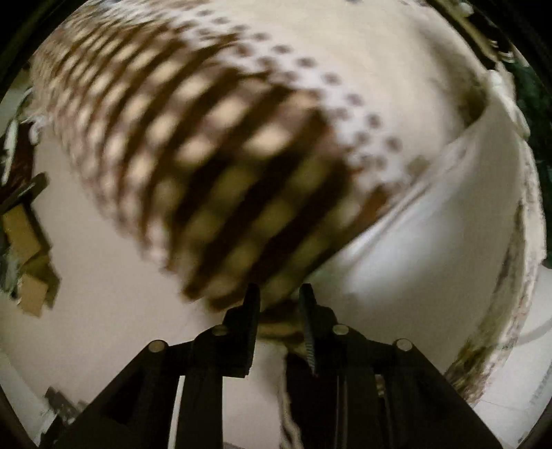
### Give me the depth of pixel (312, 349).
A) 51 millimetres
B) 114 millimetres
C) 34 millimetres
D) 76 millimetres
D)

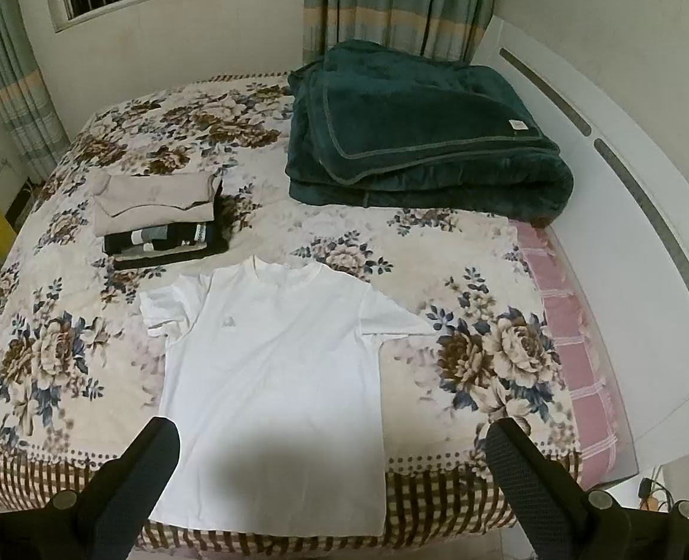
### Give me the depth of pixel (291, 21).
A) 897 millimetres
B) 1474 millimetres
B)

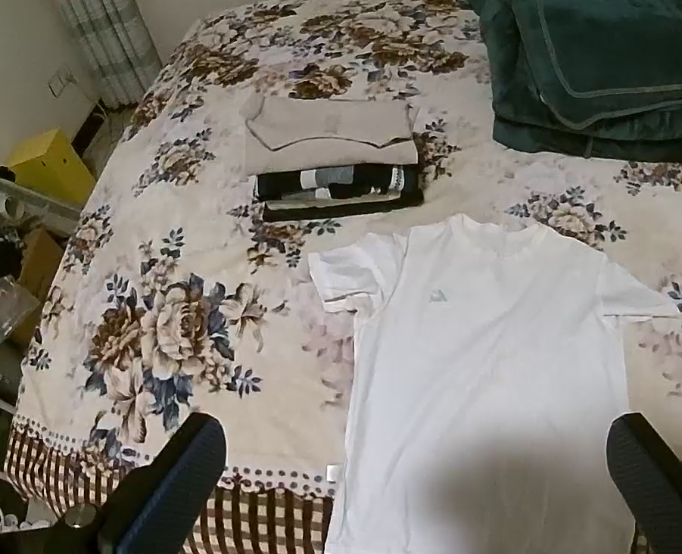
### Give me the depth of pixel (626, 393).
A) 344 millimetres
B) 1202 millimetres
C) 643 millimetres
C)

